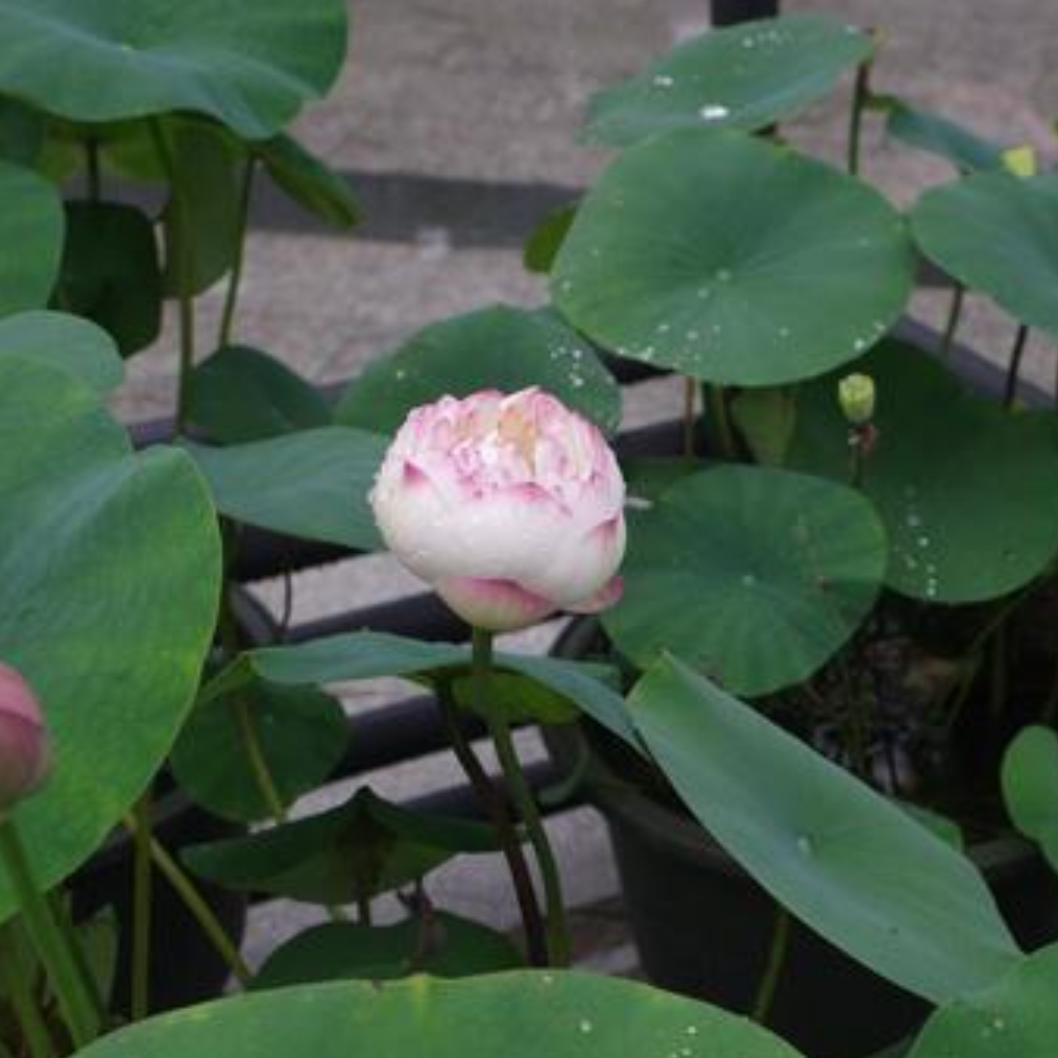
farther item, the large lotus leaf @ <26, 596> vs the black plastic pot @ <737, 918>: The black plastic pot
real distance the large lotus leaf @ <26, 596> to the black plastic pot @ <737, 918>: 0.850 m
